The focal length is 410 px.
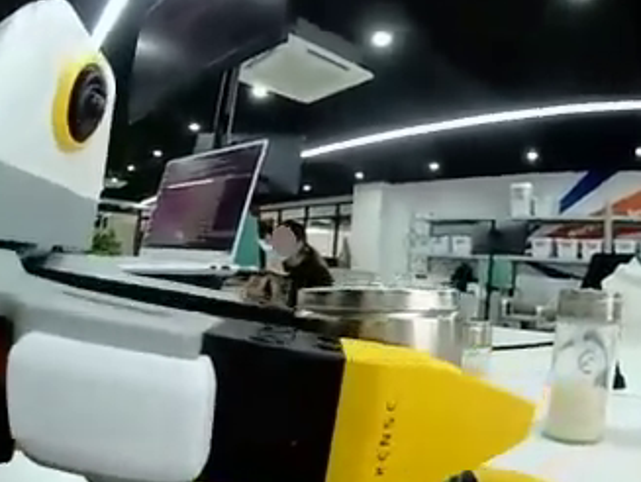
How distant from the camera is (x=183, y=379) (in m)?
0.052

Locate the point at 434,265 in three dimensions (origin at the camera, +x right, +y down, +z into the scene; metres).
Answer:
(1.493, 0.314, 5.321)

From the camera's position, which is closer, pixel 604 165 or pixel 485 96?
pixel 485 96

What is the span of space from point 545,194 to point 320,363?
223.60 inches

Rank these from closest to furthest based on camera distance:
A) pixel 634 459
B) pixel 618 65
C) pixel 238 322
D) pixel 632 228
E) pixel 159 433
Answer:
pixel 159 433, pixel 238 322, pixel 634 459, pixel 618 65, pixel 632 228

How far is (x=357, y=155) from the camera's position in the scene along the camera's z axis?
5.596 metres

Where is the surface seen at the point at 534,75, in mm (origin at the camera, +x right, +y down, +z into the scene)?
(1940, -1624, 3318)

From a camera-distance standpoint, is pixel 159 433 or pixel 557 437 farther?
pixel 557 437

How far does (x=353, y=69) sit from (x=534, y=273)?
3.347 metres

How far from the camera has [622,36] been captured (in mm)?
2334

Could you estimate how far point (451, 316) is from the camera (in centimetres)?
9.1

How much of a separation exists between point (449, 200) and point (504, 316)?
1827 mm

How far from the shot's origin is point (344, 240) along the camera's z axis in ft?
19.328

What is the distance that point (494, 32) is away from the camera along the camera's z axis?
2850 mm

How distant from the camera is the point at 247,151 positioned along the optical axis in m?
0.790

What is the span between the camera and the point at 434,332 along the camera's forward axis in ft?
0.289

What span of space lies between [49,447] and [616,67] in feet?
13.428

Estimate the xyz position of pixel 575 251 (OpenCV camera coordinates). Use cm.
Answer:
(304.4, 7.3, 432.0)

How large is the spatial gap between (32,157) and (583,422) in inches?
13.69

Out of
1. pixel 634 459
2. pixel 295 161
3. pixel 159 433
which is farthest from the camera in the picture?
pixel 295 161

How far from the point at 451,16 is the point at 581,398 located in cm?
324.3

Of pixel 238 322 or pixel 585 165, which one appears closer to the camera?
pixel 238 322

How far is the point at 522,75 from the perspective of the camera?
11.052 ft
